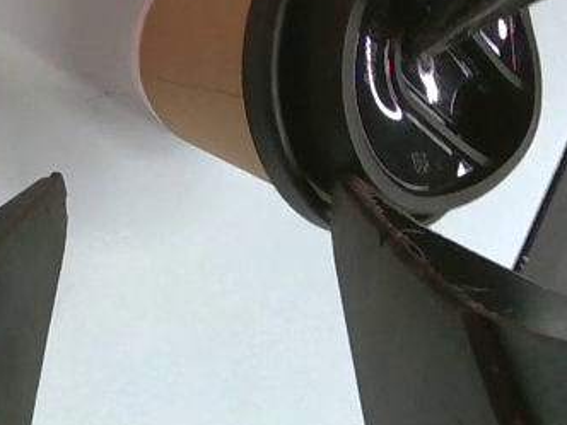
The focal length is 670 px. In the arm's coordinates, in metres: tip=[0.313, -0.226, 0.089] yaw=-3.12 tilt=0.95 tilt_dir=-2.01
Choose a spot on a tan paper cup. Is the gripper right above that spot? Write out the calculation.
Tan paper cup: pixel (195, 19)
Where the gripper would land: (71, 156)
Offset right in the picture ≈ 0.017 m
Offset up in the picture ≈ 0.041 m
Picture right, in the arm's axes = (cos(yaw), sin(yaw)) = (cos(-3.12), sin(-3.12)) = (-1.000, -0.022)
Picture up, in the arm's axes = (-sin(yaw), cos(yaw)) = (0.022, -1.000)
Move = offset right × picture right + offset up × picture up = 0.017 × (-1.000, -0.022) + 0.041 × (0.022, -1.000) = (-0.016, -0.041) m
Target = tip + move = (0.313, -0.226) + (-0.016, -0.041) = (0.297, -0.267) m
Length of the move = √((-0.016)² + (-0.041)²) = 0.044 m
Lined up (within 0.02 m)? 0.044 ≥ 0.02, so no
